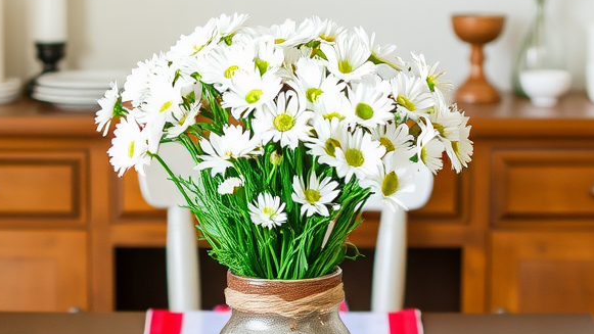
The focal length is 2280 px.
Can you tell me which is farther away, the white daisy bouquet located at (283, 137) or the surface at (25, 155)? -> That would be the surface at (25, 155).
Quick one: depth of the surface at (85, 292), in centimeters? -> I'd say 379.3 cm.
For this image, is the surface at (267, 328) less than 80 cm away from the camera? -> No.
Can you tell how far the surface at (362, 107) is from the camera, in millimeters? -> That's 1852 mm.
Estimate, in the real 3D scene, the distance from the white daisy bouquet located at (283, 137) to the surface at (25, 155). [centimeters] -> I get 192.2 cm.
